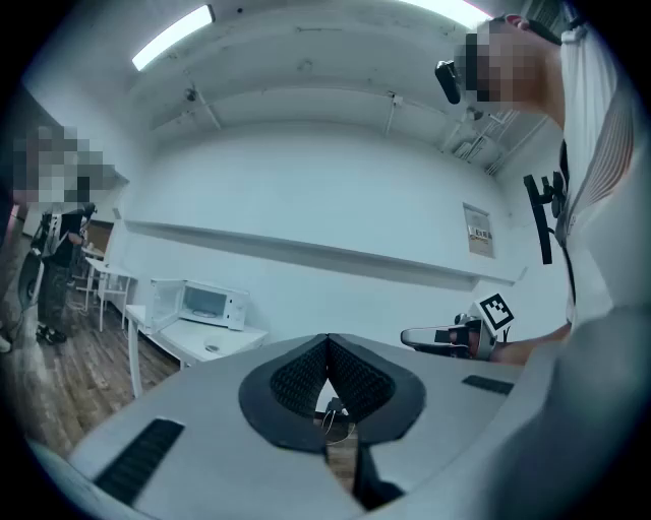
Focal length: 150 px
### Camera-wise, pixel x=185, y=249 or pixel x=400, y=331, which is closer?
pixel x=400, y=331

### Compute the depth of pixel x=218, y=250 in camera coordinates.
roughly 4.4 ft

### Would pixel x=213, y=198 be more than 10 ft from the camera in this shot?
no

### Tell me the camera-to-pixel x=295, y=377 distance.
roughly 0.2 ft

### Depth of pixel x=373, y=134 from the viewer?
roughly 4.7 ft

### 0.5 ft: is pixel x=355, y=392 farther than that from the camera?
no

